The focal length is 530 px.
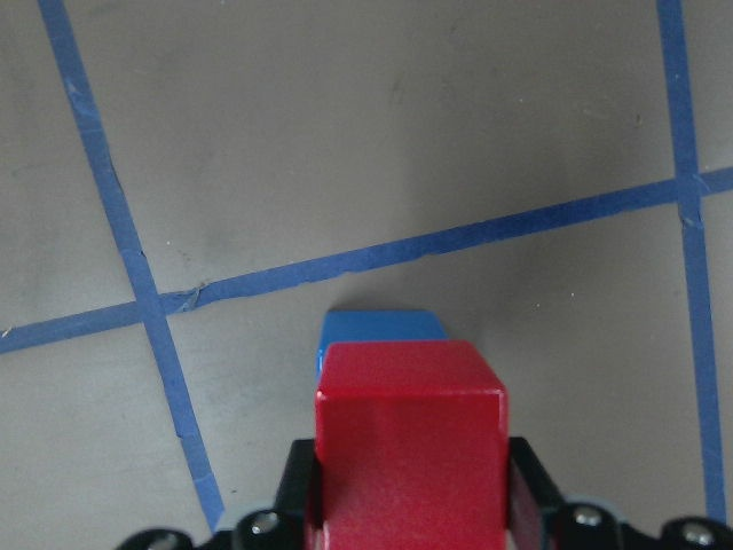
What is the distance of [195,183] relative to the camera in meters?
0.220

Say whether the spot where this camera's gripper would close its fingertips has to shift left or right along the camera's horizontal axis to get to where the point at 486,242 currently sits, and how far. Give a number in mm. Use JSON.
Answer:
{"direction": "right", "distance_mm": 38}

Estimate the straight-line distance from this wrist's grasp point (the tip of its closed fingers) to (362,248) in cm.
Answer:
9.7

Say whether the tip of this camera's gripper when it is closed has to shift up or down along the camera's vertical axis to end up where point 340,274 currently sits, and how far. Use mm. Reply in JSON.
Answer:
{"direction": "up", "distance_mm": 58}

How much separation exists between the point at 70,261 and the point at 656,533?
0.301m

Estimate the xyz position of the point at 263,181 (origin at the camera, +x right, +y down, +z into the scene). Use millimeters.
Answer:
(-43, -39, 220)

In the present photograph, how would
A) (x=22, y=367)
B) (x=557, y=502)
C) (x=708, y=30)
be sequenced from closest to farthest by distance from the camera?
(x=557, y=502) < (x=708, y=30) < (x=22, y=367)

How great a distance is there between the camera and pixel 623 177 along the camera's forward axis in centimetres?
22.3

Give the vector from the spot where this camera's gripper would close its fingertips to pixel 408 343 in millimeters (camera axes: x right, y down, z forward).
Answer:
(2, -34, 23)

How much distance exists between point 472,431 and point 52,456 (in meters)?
0.205

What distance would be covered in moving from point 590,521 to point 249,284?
0.162 metres

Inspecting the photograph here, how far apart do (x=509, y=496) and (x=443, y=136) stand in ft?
0.453

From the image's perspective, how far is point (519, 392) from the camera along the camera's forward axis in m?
0.243

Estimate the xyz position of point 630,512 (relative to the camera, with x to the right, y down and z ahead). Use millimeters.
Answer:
(127, 115, 258)

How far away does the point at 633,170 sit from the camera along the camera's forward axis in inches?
8.78

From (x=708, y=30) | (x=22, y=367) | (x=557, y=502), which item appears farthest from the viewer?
(x=22, y=367)

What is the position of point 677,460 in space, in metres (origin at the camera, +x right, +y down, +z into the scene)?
(0.147, 0.088, 0.252)

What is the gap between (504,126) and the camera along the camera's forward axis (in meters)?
0.218

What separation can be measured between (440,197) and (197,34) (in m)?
0.116

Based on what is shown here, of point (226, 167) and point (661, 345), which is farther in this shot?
point (661, 345)

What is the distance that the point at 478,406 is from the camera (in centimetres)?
14.2

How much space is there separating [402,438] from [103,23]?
0.191 meters

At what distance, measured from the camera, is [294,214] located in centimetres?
22.3

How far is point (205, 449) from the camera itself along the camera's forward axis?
24.5 cm

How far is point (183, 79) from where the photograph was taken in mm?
211

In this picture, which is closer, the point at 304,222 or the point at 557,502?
the point at 557,502
